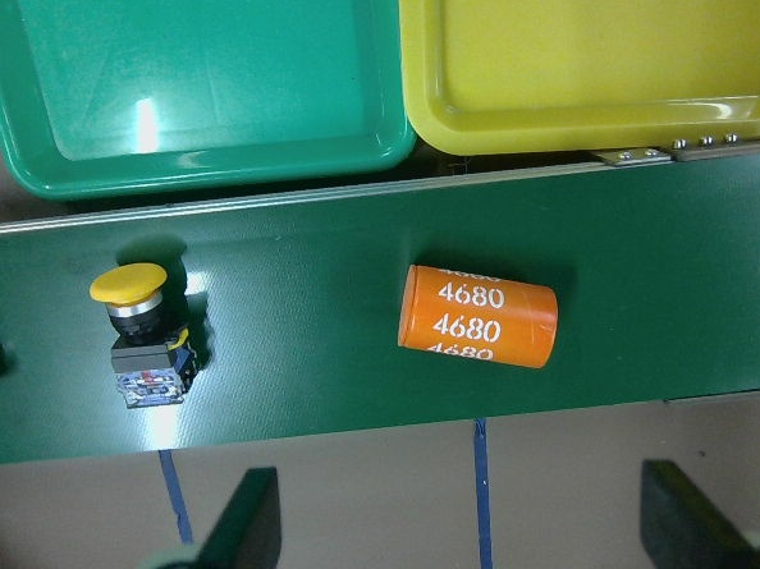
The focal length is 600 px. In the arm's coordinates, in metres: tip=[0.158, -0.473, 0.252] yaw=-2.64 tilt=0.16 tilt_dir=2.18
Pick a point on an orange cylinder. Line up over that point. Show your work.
Orange cylinder: at (456, 313)
Going straight down, the gripper lands at: (428, 290)
Error right in the picture ≈ 0.014 m
Error up in the picture ≈ -0.014 m
Picture right, in the arm's axes = (cos(yaw), sin(yaw)) = (cos(-2.64), sin(-2.64)) = (-0.877, -0.481)
Picture up, in the arm's axes = (-sin(yaw), cos(yaw)) = (0.481, -0.877)
Move = error right * picture right + error up * picture up = 0.014 * (-0.877, -0.481) + (-0.014) * (0.481, -0.877) = (-0.019, 0.006) m
New position = tip + move = (0.158, -0.473) + (-0.019, 0.006) = (0.139, -0.467) m
Length of the move = sqrt((-0.019)^2 + 0.006^2) = 0.01992 m
Lined up before the move (within 0.02 m)? 0.01992 < 0.02, so yes
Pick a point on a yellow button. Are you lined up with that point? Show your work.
Yellow button: at (129, 284)
Going straight down, the gripper lands at: (428, 290)
Error right in the picture ≈ -0.159 m
Error up in the picture ≈ 0.006 m
Picture right, in the arm's axes = (cos(yaw), sin(yaw)) = (cos(-2.64), sin(-2.64)) = (-0.877, -0.481)
Picture up, in the arm's axes = (-sin(yaw), cos(yaw)) = (0.481, -0.877)
Move = error right * picture right + error up * picture up = -0.159 * (-0.877, -0.481) + 0.006 * (0.481, -0.877) = (0.142, 0.071) m
New position = tip + move = (0.158, -0.473) + (0.142, 0.071) = (0.300, -0.402) m
Length of the move = sqrt(0.142^2 + 0.071^2) = 0.159 m
Lined up (within 0.02 m)? 0.159 >= 0.02, so no
